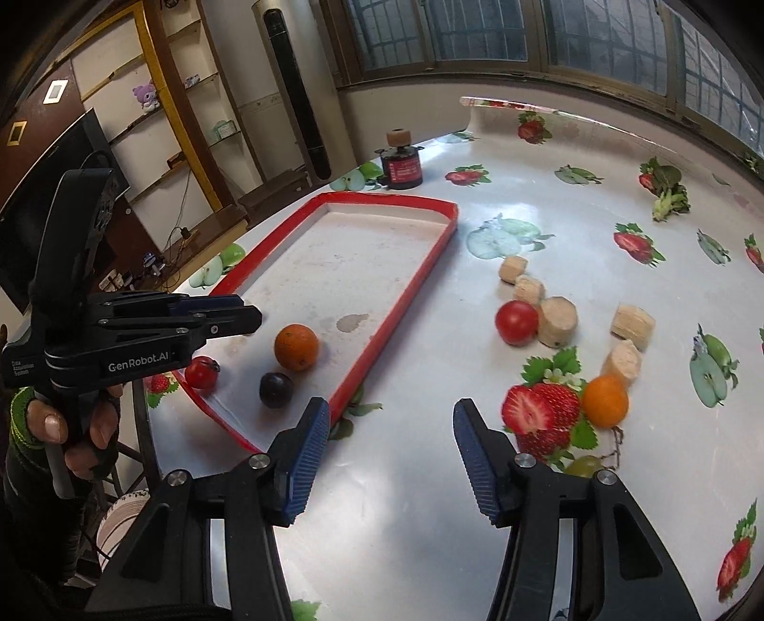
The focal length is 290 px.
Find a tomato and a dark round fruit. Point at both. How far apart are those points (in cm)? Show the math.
Tomato: at (515, 317), depth ≈ 19.8 cm
Dark round fruit: at (277, 389), depth ≈ 20.2 cm
Offset across the image ≈ 18.1 cm
Depth offset = 20.2 − 19.8 = 0.4 cm
Total distance = √(offset across the image² + depth offset²) = √(18.1² + 0.4²) = 18.1 cm
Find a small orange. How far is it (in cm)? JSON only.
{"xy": [295, 346], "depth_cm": 21.4}
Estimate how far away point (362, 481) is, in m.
0.171
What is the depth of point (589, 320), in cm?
20.7
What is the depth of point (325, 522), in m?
0.156
